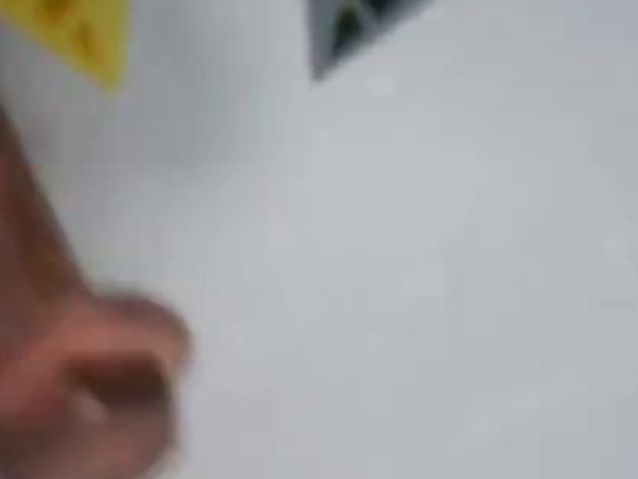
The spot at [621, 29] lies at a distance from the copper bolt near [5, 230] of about 12 cm.
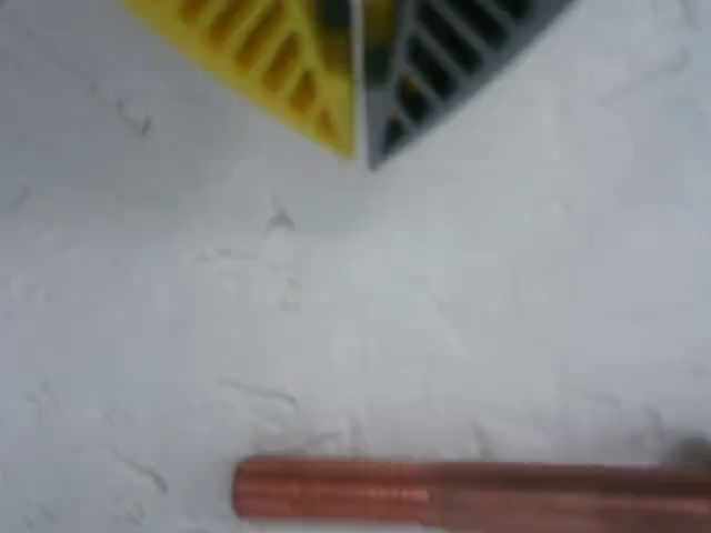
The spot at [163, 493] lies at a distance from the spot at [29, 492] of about 4 cm.
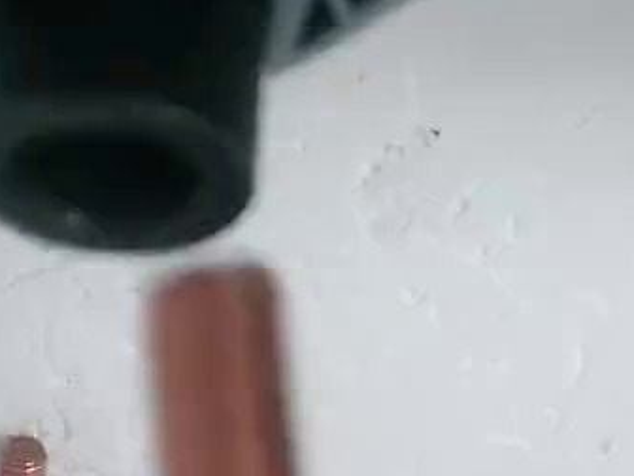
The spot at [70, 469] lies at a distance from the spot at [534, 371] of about 13 cm.
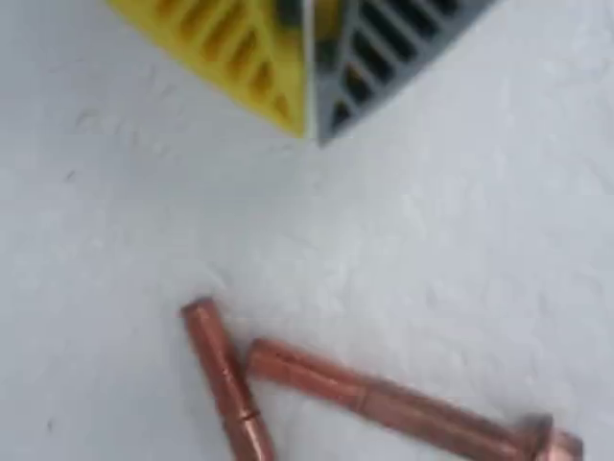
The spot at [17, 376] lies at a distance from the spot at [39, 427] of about 2 cm.
